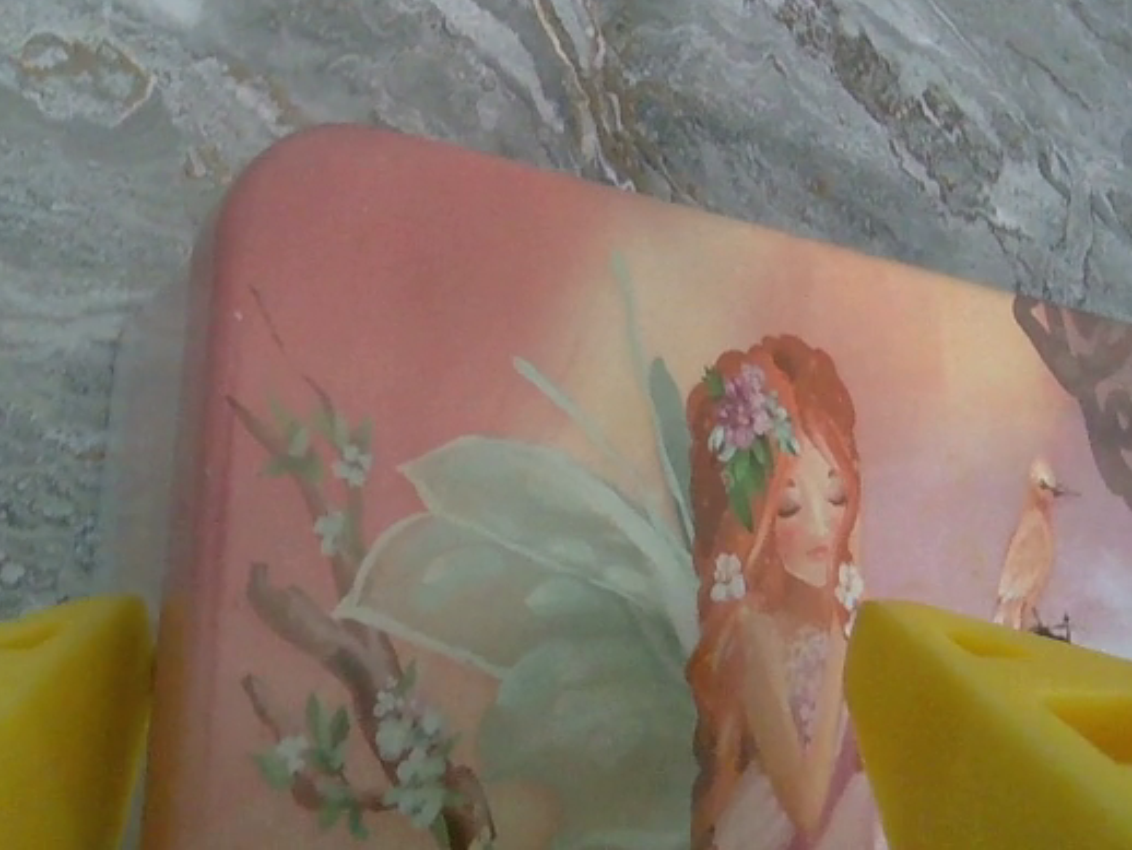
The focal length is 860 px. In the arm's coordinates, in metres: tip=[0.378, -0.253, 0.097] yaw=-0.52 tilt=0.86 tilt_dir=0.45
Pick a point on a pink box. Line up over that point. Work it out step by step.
Pink box: pixel (547, 466)
Spot straight below the gripper: (503, 649)
Error right in the image ≈ -0.001 m
Error up in the image ≈ 0.019 m
Image right, in the arm's axes = (cos(yaw), sin(yaw)) = (cos(-0.52), sin(-0.52)) = (0.868, -0.497)
Image up, in the arm's axes = (-sin(yaw), cos(yaw)) = (0.497, 0.868)
Move = error right * image right + error up * image up = -0.001 * (0.868, -0.497) + 0.019 * (0.497, 0.868) = (0.009, 0.017) m
New position = tip + move = (0.378, -0.253) + (0.009, 0.017) = (0.387, -0.236) m
Distance to move = sqrt(0.009^2 + 0.017^2) = 0.019 m
Already lined up (within 0.02 m)? 0.019 < 0.02, so yes
